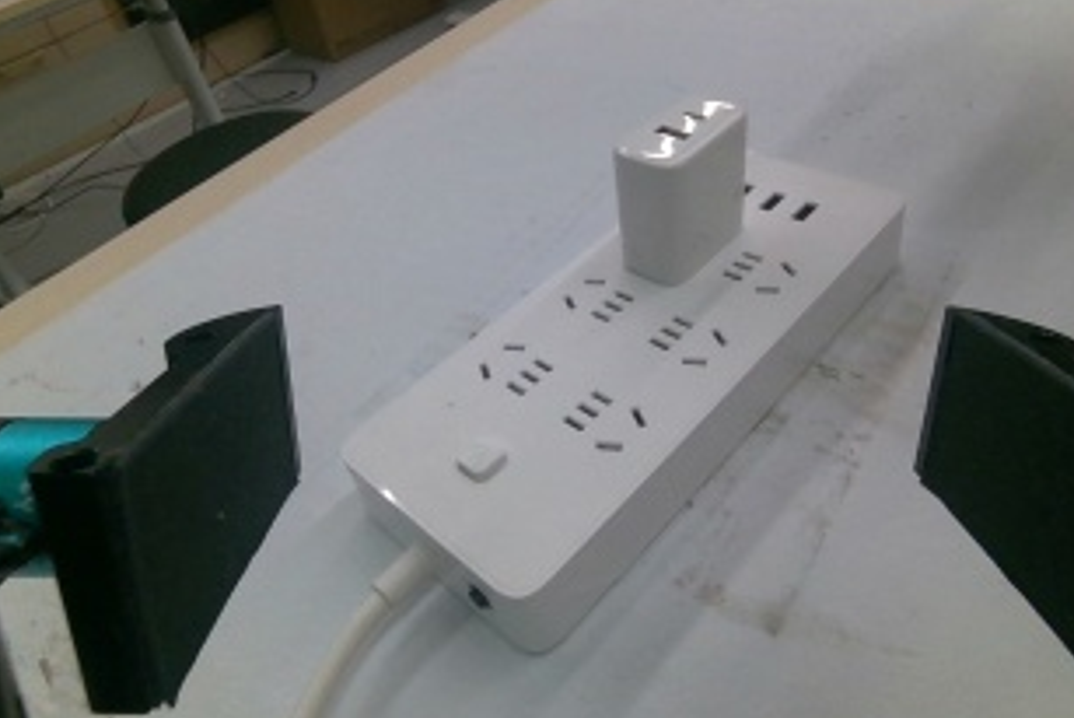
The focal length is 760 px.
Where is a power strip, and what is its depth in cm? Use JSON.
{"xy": [530, 464], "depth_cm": 21.7}
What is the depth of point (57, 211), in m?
2.174
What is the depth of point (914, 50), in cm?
45.1
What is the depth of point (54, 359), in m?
0.355
